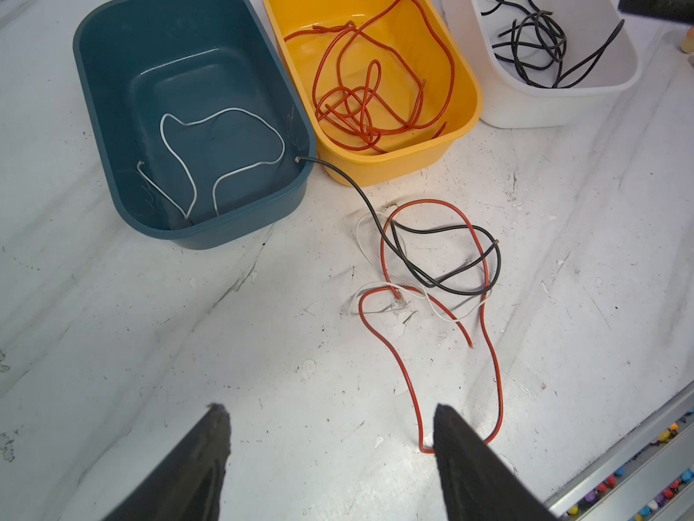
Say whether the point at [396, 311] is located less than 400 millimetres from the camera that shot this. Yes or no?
yes
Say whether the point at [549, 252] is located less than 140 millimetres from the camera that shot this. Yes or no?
no
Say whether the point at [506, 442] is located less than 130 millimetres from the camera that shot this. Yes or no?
no
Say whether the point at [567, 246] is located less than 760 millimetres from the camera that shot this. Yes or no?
yes
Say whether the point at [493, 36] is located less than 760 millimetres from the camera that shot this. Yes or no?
yes
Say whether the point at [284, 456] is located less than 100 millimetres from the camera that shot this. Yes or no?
no
